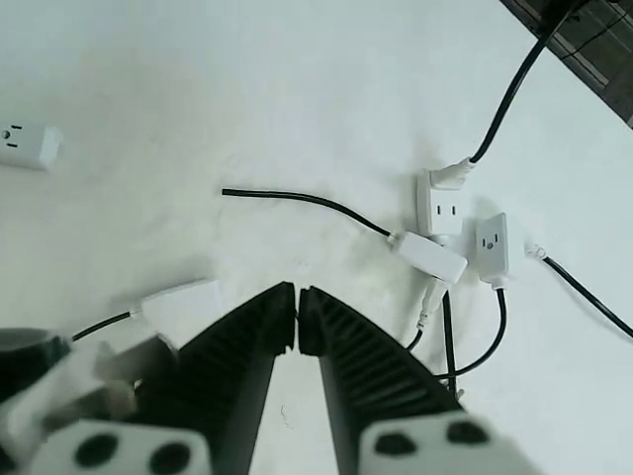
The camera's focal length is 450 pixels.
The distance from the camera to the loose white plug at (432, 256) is 0.323 m.
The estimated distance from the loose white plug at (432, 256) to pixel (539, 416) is 0.153 m.
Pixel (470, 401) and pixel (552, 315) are 0.098 m apart.
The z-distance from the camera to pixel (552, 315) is 0.362 m.
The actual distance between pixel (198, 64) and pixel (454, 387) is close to 0.311 m.
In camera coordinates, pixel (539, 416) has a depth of 0.346 m.
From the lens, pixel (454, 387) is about 0.330 m away.
